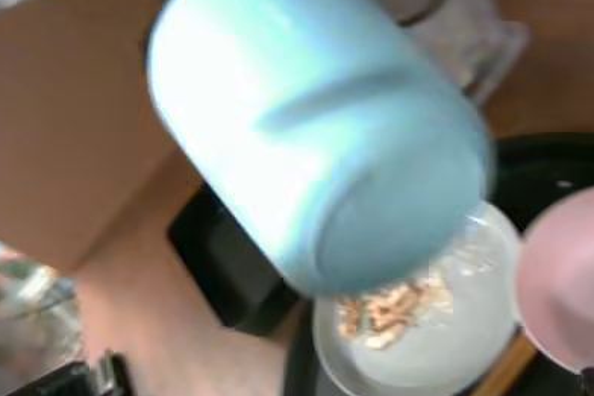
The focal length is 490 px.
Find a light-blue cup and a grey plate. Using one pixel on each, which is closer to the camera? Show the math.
Light-blue cup: at (326, 128), depth ≈ 10.9 cm
Grey plate: at (403, 377), depth ≈ 37.4 cm
Compare the depths: 10.9 < 37.4
Answer: light-blue cup
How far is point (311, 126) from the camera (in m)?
0.110
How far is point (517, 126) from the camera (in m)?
0.449
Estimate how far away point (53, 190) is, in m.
0.803
